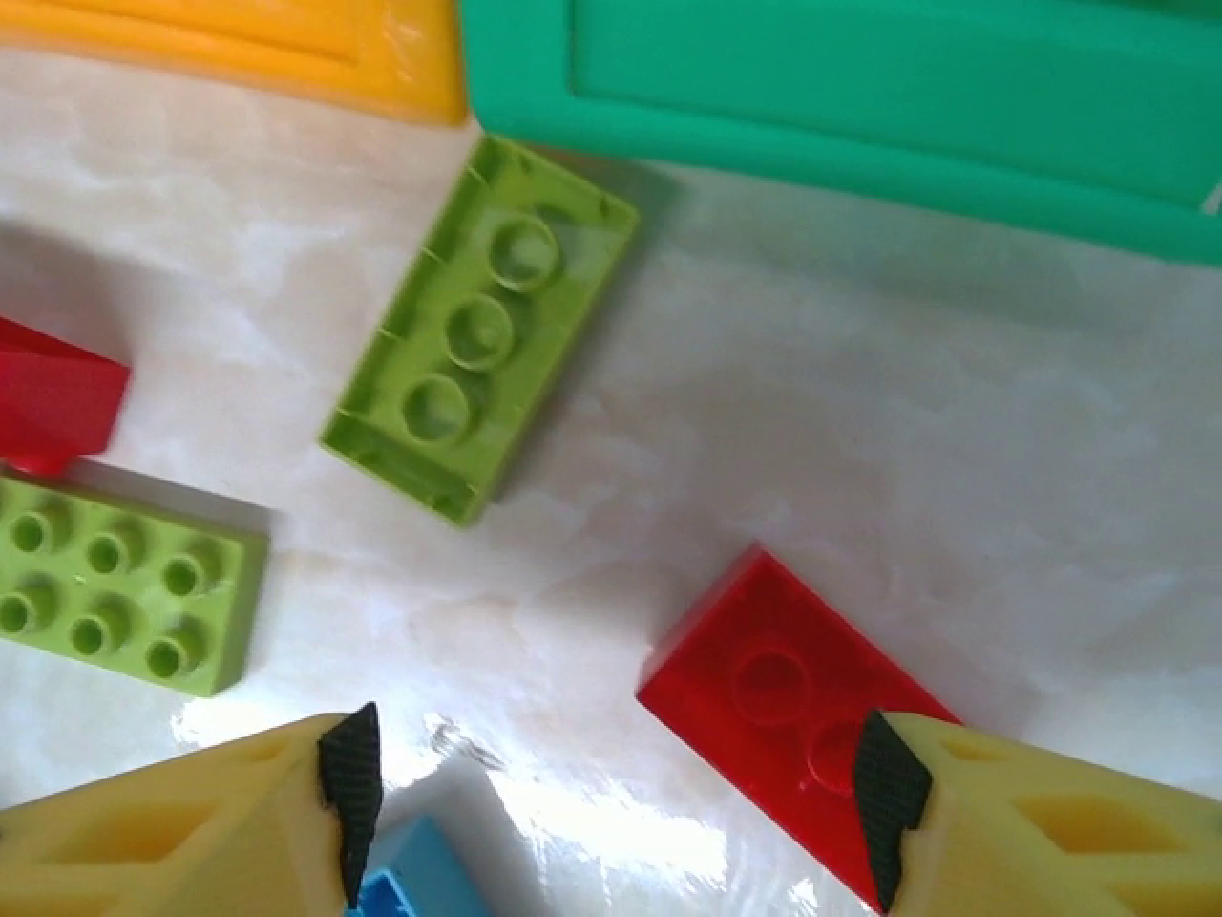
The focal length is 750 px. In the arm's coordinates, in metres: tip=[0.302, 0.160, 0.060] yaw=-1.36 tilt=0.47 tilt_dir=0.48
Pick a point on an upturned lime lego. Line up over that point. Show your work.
Upturned lime lego: pixel (482, 329)
Going straight down, the gripper lands at: (638, 685)
Gap right in the picture ≈ -0.029 m
Gap up in the picture ≈ 0.060 m
Picture right, in the arm's axes = (cos(yaw), sin(yaw)) = (cos(-1.36), sin(-1.36)) = (0.209, -0.978)
Picture up, in the arm's axes = (-sin(yaw), cos(yaw)) = (0.978, 0.209)
Move = gap right · picture right + gap up · picture up = -0.029 · (0.209, -0.978) + 0.060 · (0.978, 0.209) = (0.053, 0.041) m
Goal = tip + move = (0.302, 0.160) + (0.053, 0.041) = (0.355, 0.201) m
Distance to move = √(0.053² + 0.041²) = 0.067 m
Lined up before moving (within 0.02 m)? 0.067 ≥ 0.02, so no
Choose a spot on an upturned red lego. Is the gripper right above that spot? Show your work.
Upturned red lego: pixel (793, 698)
Going straight down, the gripper lands at: (638, 685)
Gap right in the picture ≈ 0.025 m
Gap up in the picture ≈ -0.001 m
Picture right, in the arm's axes = (cos(yaw), sin(yaw)) = (cos(-1.36), sin(-1.36)) = (0.209, -0.978)
Picture up, in the arm's axes = (-sin(yaw), cos(yaw)) = (0.978, 0.209)
Move = gap right · picture right + gap up · picture up = 0.025 · (0.209, -0.978) + (-0.001) · (0.978, 0.209) = (0.004, -0.025) m
Goal = tip + move = (0.302, 0.160) + (0.004, -0.025) = (0.306, 0.135) m
Distance to move = √(0.004² + (-0.025)²) = 0.025 m
Lined up (within 0.02 m)? 0.025 ≥ 0.02, so no
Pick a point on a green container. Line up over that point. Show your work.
Green container: pixel (860, 96)
Going straight down, the gripper lands at: (638, 685)
Gap right in the picture ≈ 0.033 m
Gap up in the picture ≈ 0.087 m
Picture right, in the arm's axes = (cos(yaw), sin(yaw)) = (cos(-1.36), sin(-1.36)) = (0.209, -0.978)
Picture up, in the arm's axes = (-sin(yaw), cos(yaw)) = (0.978, 0.209)
Move = gap right · picture right + gap up · picture up = 0.033 · (0.209, -0.978) + 0.087 · (0.978, 0.209) = (0.092, -0.014) m
Goal = tip + move = (0.302, 0.160) + (0.092, -0.014) = (0.394, 0.146) m
Distance to move = √(0.092² + (-0.014)²) = 0.093 m
Lined up before moving (within 0.02 m)? 0.093 ≥ 0.02, so no
